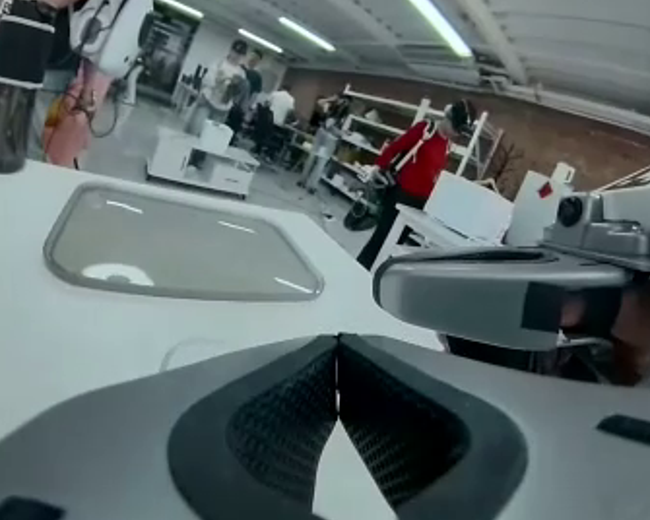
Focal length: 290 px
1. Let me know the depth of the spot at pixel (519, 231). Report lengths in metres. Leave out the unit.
2.791
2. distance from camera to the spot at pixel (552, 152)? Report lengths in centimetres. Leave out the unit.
286.0
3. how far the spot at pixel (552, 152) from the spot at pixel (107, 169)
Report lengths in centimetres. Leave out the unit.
480.5
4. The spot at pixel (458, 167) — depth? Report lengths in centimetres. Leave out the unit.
326.2
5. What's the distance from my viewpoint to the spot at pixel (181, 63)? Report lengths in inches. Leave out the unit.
178.2
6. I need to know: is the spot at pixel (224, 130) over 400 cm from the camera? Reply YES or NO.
NO
